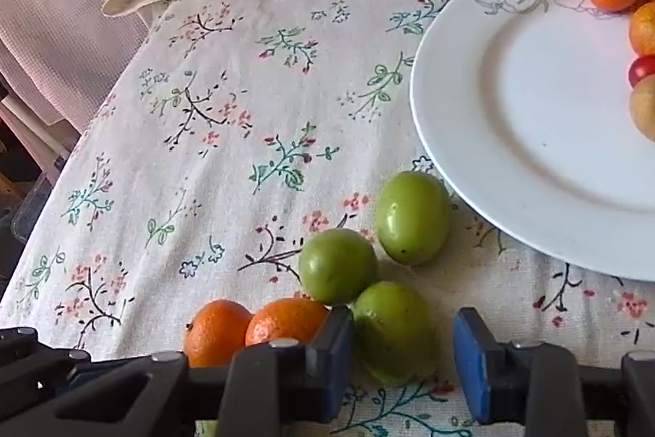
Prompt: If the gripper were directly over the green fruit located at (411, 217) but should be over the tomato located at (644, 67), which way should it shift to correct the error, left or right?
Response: Right

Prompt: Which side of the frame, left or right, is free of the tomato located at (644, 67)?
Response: Left

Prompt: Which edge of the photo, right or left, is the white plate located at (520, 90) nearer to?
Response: Right

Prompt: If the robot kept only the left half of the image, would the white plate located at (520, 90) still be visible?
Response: No

